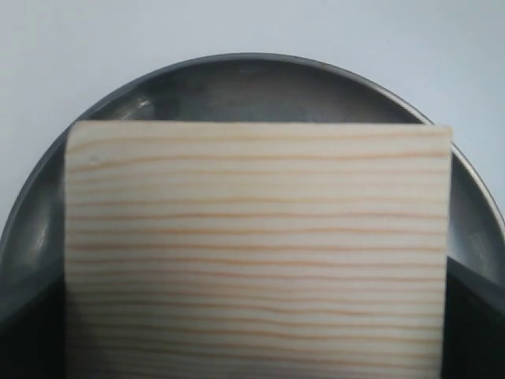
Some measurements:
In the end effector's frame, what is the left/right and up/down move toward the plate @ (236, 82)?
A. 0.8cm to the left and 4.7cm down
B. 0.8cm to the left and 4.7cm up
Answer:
B.
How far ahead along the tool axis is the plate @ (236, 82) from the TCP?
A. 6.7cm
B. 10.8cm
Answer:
B.
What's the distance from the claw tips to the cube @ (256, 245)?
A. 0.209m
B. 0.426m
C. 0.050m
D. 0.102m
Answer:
C.
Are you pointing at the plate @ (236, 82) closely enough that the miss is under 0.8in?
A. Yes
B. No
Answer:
B.
